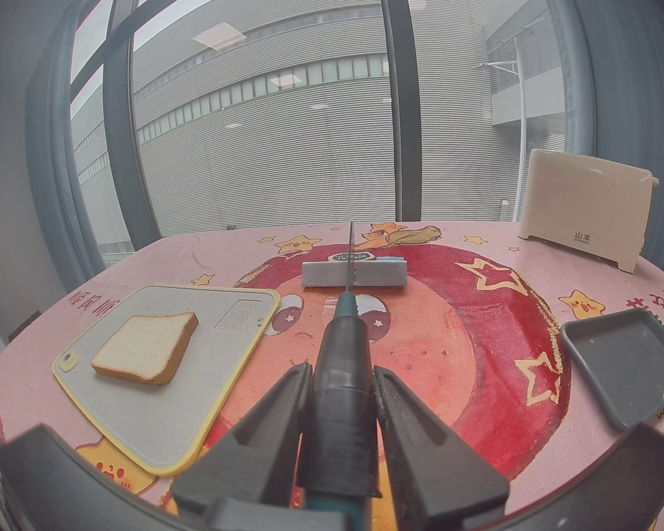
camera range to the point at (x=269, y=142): 79.4 centimetres
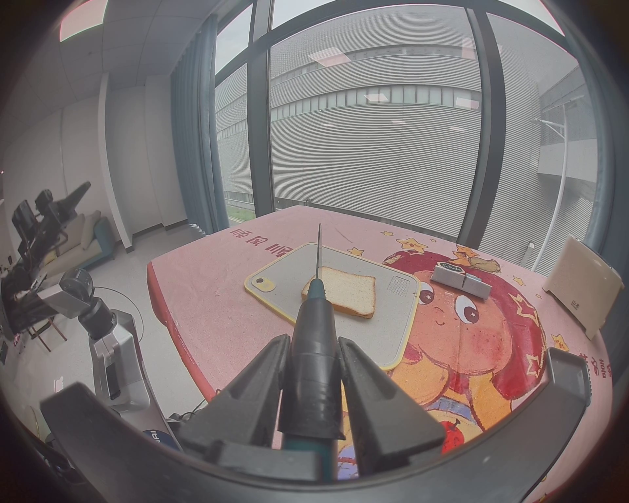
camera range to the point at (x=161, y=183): 213.5 centimetres
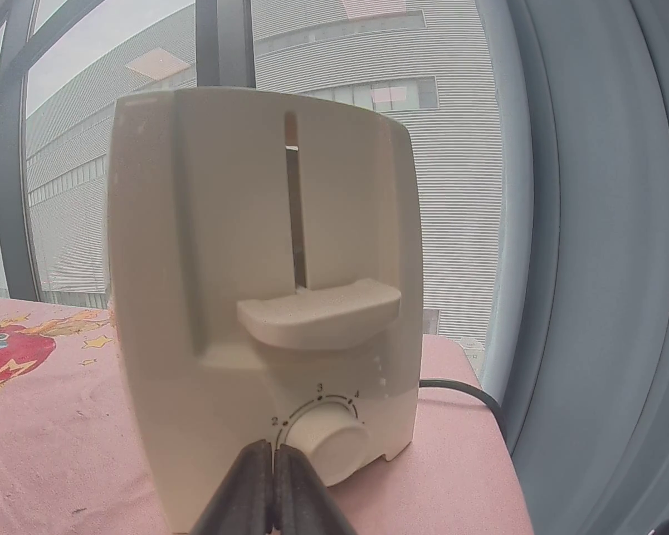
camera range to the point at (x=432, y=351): 26.7 centimetres
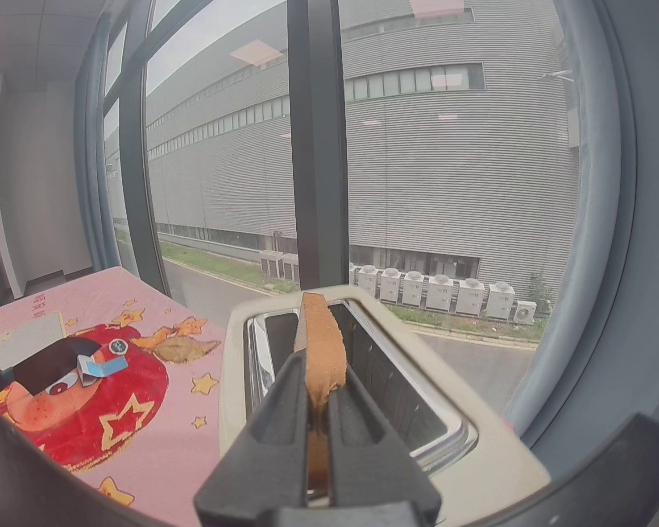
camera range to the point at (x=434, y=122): 44.5 centimetres
